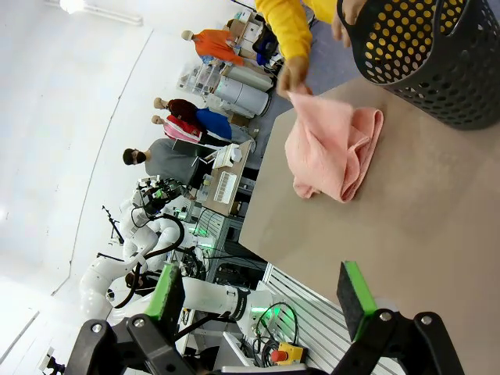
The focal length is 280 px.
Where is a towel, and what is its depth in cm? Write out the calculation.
Position in the image: (331, 149)
Edge pixels: (324, 193), (337, 100)
Size in the image = sqrt((337 - 324)^2 + (193 - 100)^2) = 94 px
Actual size ≈ 21.8 cm
Depth = focal length * actual size / size in the image = 280 * 21.8 / 94 = 64.9 cm
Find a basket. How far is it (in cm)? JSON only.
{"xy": [437, 54], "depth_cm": 23.1}
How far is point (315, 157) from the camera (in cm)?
66.1
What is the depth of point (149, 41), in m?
3.687
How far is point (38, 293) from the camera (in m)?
3.214
